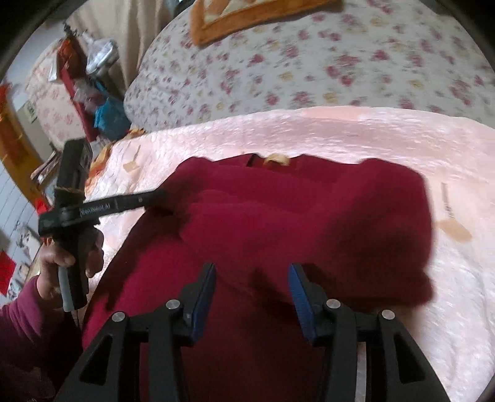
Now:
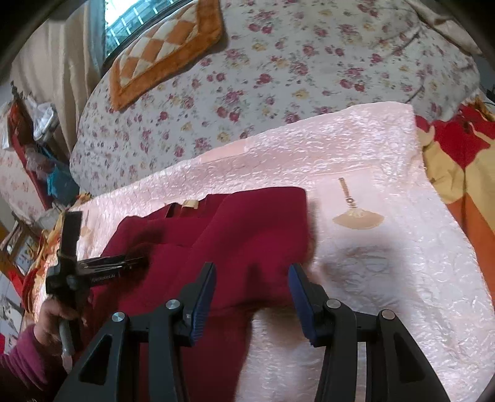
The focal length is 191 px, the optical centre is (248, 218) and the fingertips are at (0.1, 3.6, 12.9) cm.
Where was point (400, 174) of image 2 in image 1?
[491, 201]
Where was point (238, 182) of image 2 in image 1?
[342, 151]
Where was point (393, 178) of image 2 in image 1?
[484, 203]
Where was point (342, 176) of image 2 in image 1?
[444, 181]
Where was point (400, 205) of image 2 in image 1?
[485, 231]
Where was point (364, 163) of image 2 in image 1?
[464, 177]
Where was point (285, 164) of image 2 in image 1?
[397, 148]
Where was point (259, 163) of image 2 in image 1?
[371, 138]
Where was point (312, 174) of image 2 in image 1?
[419, 168]
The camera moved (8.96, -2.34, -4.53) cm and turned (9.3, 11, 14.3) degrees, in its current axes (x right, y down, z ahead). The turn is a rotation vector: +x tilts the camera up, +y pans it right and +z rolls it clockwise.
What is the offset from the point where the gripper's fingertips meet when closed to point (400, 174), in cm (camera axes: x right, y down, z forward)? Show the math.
In image 1: (491, 201)
Lens distortion: too large to triangulate
Estimated depth ≈ 21.1 cm
Right of the camera ≈ 22.5 cm
Down from the camera ≈ -6.5 cm
From the fingertips = (right, down, depth) − fingertips = (22.5, -6.5, 21.1) − (0.1, 3.6, 12.9) = (22.4, -10.1, 8.2) cm
Between the fingers? no
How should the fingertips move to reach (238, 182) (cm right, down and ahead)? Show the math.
In image 1: (342, 151)
Lens distortion: too large to triangulate
Estimated depth ≈ 35.3 cm
Right of the camera = (x − centre x) × depth ÷ focal length = (238 − 248) × 35.3 ÷ 191 = -1.8 cm
Down from the camera = (y − centre y) × depth ÷ focal length = (182 − 218) × 35.3 ÷ 191 = -6.7 cm
From the fingertips = (right, down, depth) − fingertips = (-1.8, -6.7, 35.3) − (0.1, 3.6, 12.9) = (-1.9, -10.3, 22.4) cm
Between the fingers? no
